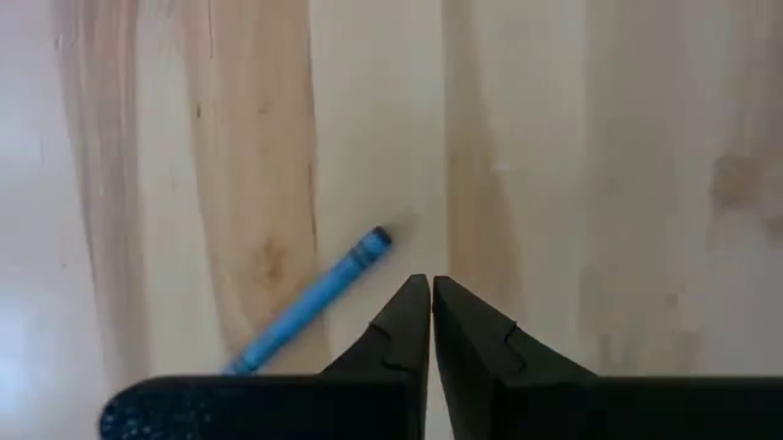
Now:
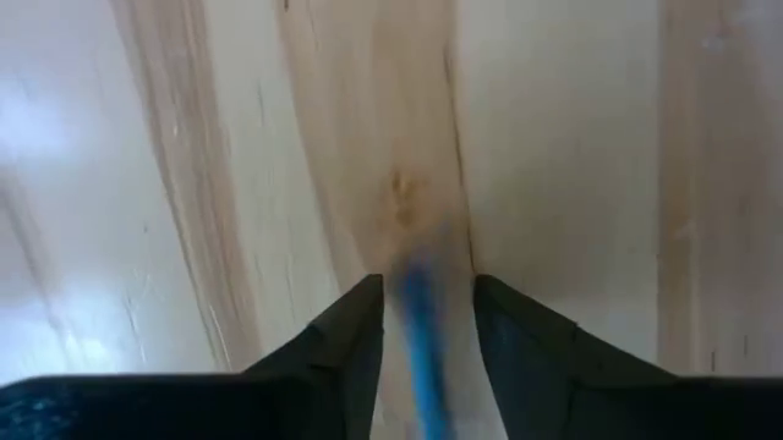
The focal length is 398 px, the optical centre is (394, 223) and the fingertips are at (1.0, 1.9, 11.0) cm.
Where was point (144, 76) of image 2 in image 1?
[81, 148]
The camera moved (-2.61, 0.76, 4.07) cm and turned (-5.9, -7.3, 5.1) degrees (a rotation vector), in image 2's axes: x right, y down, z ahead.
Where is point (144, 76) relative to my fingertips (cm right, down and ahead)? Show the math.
Match in image 1: (81, 148)
Lens distortion: small
Without the rotation = (81, 148) rotated by (5.9, 7.3, -5.1) degrees = (144, 137)
Shift in y = 137 − 76 = 61 px
Pixels from centre = 137 − 223 = -86 px
Depth = (focal length × move down − pixels from centre × move ahead) / shift = (398 × 0.76 − (-86) × 4.07) / 61 = (302.48 − (-350.02)) / 61 = 652.5 / 61 = 10.7 cm
Right of the camera = (x − centre x) × depth / focal length = (144 − 394) × 10.7 / 398 = -6.7 cm
Down from the camera = (y − centre y) × depth / focal length = (76 − 223) × 10.7 / 398 = -4.0 cm
Offset = (right, down, depth) − fingertips = (-6.7, -4.0, 10.7) − (1.0, 1.9, 11.0) = (-7.7, -5.9, -0.3) cm
Between the fingers? no
